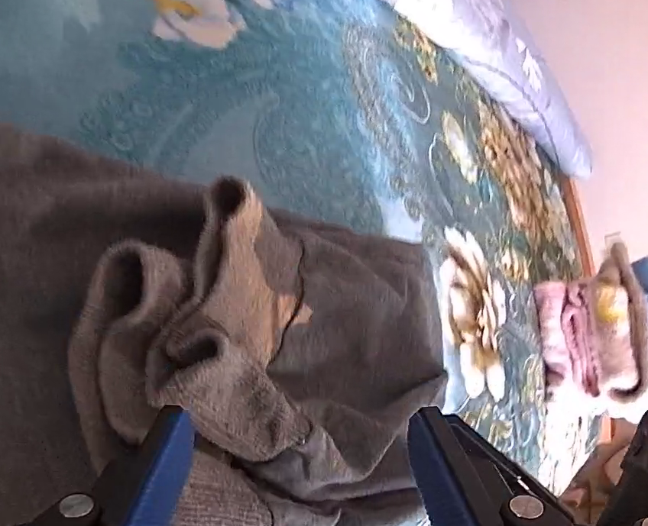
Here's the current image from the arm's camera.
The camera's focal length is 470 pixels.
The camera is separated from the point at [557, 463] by 0.583 meters.
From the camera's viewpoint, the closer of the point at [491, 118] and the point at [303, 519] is the point at [303, 519].
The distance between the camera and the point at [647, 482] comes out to 0.187 meters.
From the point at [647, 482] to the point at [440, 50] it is 0.556 meters.
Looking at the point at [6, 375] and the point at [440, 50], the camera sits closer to the point at [6, 375].
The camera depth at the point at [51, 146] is 0.149 meters.
